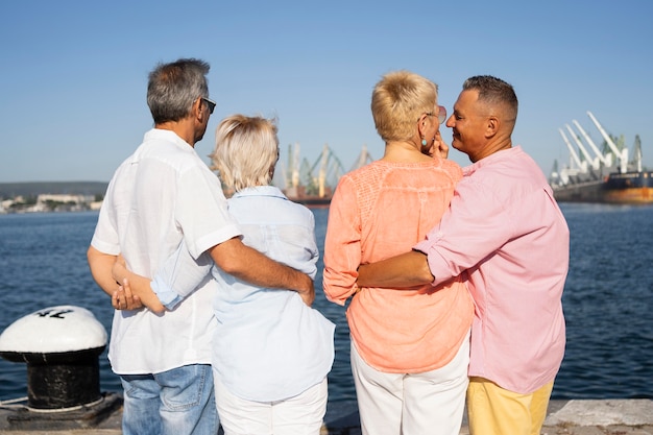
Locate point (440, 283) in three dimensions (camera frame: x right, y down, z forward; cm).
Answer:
(31, 18, 167)

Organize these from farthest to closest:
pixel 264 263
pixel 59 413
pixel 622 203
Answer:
pixel 622 203, pixel 59 413, pixel 264 263

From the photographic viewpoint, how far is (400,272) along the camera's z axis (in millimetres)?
1590

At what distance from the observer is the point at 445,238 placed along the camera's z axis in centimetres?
156

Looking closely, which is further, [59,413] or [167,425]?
[59,413]

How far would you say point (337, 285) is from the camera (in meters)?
1.66

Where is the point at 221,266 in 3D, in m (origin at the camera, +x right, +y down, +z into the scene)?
(-0.27, 0.13, 1.59)

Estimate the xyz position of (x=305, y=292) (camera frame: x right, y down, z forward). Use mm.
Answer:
(-59, 208, 1709)

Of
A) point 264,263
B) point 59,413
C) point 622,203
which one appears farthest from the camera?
point 622,203

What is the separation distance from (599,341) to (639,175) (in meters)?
68.8

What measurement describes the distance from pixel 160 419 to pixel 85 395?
129 cm

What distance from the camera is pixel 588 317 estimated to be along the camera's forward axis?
10188mm

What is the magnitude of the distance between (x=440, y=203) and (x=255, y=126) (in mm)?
536

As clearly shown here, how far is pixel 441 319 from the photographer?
1.65 metres

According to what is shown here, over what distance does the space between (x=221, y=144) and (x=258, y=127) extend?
4.3 inches

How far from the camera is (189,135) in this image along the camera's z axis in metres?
1.78

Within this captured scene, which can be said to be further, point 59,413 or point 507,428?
point 59,413

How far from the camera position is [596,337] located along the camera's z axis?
344 inches

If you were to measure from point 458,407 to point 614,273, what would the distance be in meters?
16.0

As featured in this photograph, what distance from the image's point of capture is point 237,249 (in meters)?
1.59

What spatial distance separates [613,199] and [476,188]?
261 feet

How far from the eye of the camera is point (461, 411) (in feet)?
5.60

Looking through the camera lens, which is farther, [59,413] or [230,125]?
[59,413]
